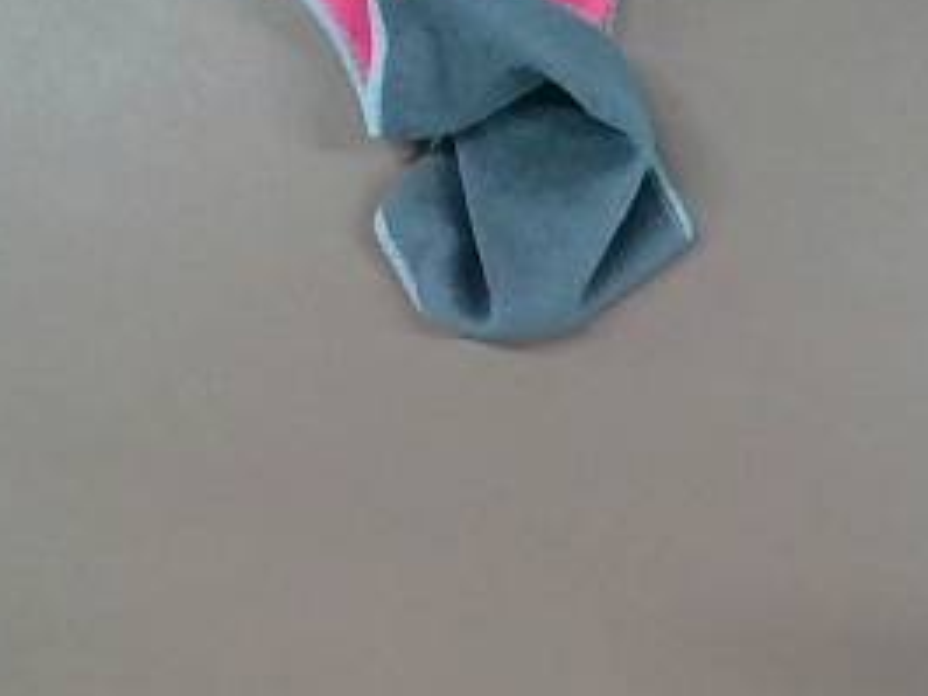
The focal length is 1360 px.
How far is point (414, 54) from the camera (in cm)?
48.7
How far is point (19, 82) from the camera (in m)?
0.539
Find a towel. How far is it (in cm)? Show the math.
Location: (464, 1)
Opposite edges: (362, 107), (610, 21)
Span in the image = sqrt((610 - 362)**2 + (107 - 21)**2) = 262 px
Actual span ~ 9.7 cm
Distance = focal length * actual span / span in the image = 1360 * 9.7 / 262 = 50.4 cm
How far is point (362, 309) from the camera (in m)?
0.555
